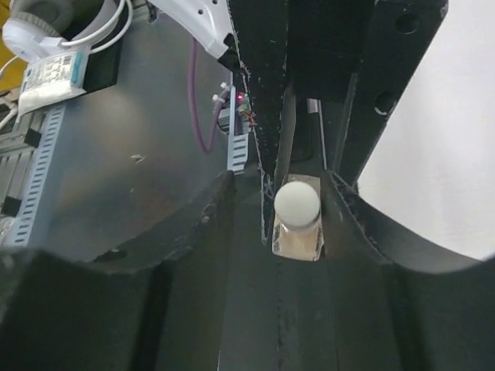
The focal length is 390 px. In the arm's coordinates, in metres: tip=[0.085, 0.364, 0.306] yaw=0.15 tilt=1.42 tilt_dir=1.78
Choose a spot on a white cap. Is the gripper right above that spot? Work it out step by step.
White cap: pixel (296, 205)
Going straight down, the gripper lands at: (381, 291)
Offset right in the picture ≈ 0.010 m (measured parallel to the ground, though from here the point appears left of the landing spot)
Offset up in the picture ≈ -0.014 m (measured parallel to the ground, though from here the point appears above the landing spot)
Picture right, in the arm's axes = (cos(yaw), sin(yaw)) = (cos(0.15), sin(0.15)) = (0.989, 0.149)
Picture up, in the arm's axes = (-sin(yaw), cos(yaw)) = (-0.149, 0.989)
Move = offset right × picture right + offset up × picture up = 0.010 × (0.989, 0.149) + (-0.014) × (-0.149, 0.989) = (0.012, -0.012) m
Target = tip + move = (0.085, 0.364) + (0.012, -0.012) = (0.097, 0.352) m
Length of the move = √(0.012² + (-0.012)²) = 0.017 m
Lined up (within 0.02 m)? 0.017 < 0.02, so yes
